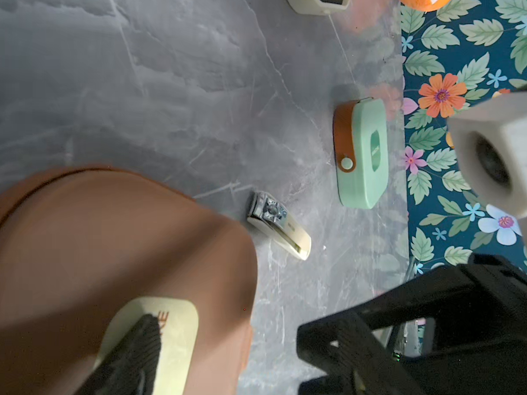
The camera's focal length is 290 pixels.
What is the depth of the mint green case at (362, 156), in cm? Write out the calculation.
True span ≈ 9.6 cm
Opposite edges: (360, 101), (364, 208)
Apparent span = √((364 − 360)² + (208 − 101)²) = 107 px
Depth = focal length × true span / apparent span = 290 × 9.6 / 107 = 26.0 cm
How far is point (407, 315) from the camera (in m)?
0.119
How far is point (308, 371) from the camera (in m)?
0.236
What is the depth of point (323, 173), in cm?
25.6
